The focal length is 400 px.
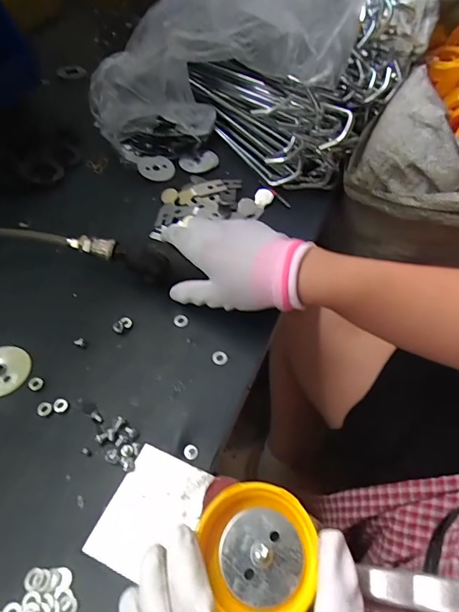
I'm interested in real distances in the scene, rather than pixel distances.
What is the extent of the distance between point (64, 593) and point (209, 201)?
0.388 meters

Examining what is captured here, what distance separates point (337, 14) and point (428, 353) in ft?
1.236

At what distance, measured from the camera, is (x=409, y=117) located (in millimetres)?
424

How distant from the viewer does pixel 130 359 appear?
0.360 metres

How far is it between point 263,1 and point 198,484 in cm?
47.6

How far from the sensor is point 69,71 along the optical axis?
70.9cm

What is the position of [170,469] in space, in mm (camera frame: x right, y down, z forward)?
(-42, 116, 298)

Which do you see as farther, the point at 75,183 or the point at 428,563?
the point at 75,183

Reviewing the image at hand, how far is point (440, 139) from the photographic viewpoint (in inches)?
15.19

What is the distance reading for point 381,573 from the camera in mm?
228

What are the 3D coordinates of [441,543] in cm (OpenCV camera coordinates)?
(17.3, 19.2, 33.3)

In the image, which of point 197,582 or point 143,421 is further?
point 143,421

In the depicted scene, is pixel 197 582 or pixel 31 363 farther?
pixel 31 363

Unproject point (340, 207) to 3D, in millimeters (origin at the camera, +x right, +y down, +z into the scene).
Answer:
(147, -133, 525)

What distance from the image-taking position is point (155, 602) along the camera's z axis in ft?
0.722

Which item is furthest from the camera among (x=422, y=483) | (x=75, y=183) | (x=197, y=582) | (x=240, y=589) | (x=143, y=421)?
(x=75, y=183)

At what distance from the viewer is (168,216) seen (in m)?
0.469

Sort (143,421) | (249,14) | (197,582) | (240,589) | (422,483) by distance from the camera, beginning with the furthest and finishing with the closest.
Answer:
(249,14)
(422,483)
(143,421)
(240,589)
(197,582)

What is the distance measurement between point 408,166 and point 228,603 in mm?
399

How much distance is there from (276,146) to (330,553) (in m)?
0.474

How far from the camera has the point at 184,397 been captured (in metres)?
0.337

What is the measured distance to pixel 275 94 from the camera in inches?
20.89

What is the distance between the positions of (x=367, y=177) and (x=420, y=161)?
2.68 inches
